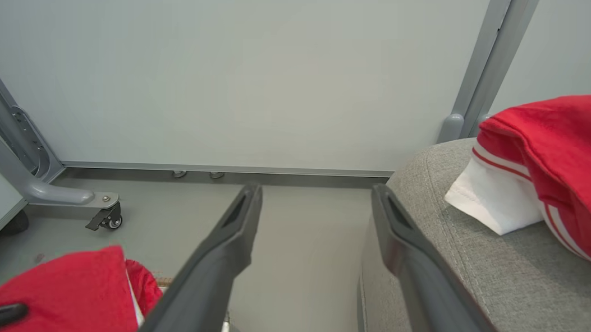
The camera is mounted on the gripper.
> Tell me how far into the scene the spot at pixel (19,153) sits, measured from the camera. [inches] Digits only.
25.2
> If you measured from the camera, how much farther would the spot at pixel (99,141) be than the spot at pixel (263,292), in inches? Digits only.
6.0
> Camera-to-spot at pixel (453,83) range, in inches? Digits only.
19.7
> So how far away from us is the spot at pixel (130,218) in this picture, in inches? Digits only.
26.1
> Depth reading at the spot at pixel (366,148), in inches? Digits only.
23.9
